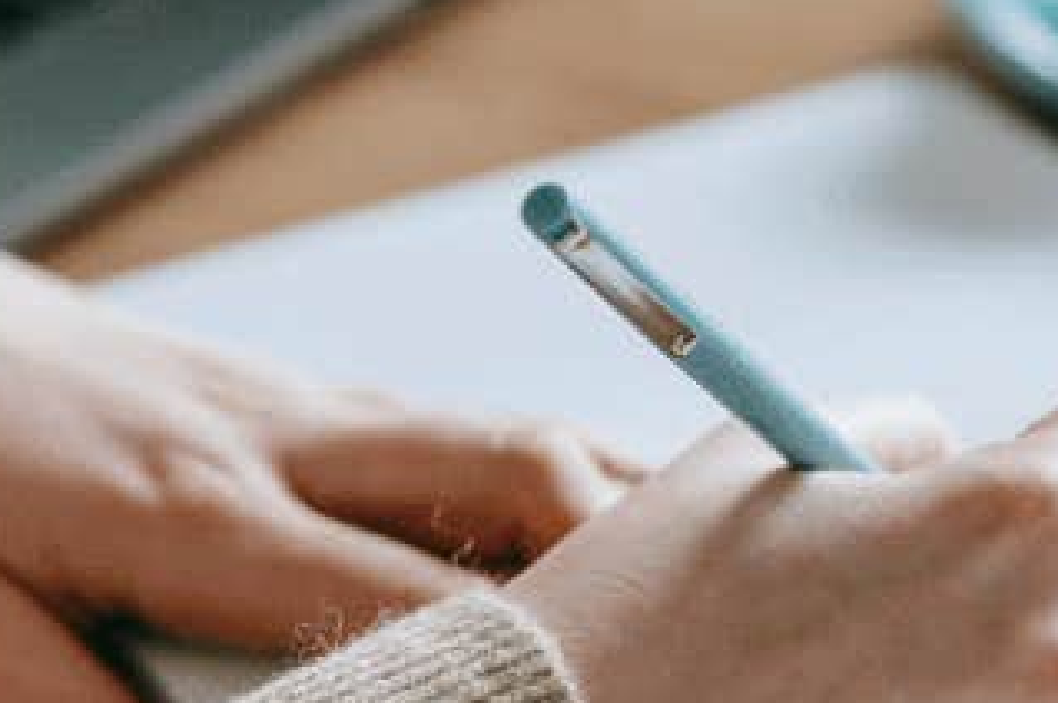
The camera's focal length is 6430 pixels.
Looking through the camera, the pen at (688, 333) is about 95.6 cm away.
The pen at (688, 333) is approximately 0.9 cm in width.
